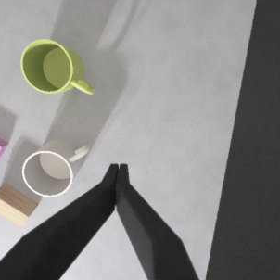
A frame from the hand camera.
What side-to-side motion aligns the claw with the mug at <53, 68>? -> Left: 15.3 cm.
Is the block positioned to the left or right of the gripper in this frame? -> Left.
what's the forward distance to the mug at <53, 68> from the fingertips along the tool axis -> 34.9 cm.
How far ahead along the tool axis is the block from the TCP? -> 29.7 cm.
